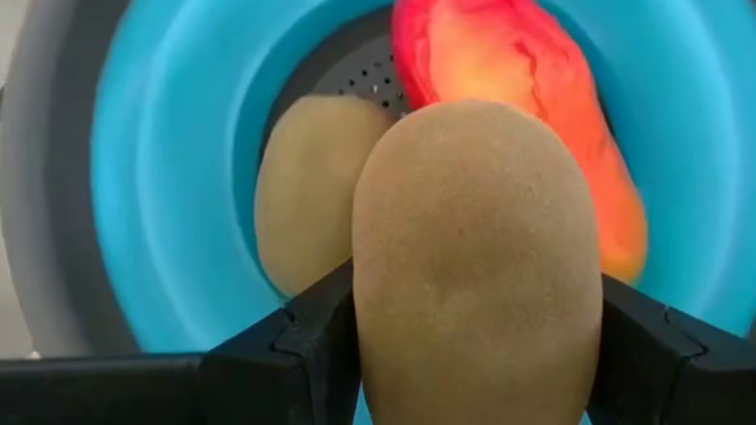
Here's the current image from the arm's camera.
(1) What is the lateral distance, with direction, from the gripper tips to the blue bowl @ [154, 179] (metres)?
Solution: Left 0.090 m
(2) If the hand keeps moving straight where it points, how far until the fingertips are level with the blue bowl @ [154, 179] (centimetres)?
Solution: 2.3 cm
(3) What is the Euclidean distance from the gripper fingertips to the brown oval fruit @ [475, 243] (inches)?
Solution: 1.5 in
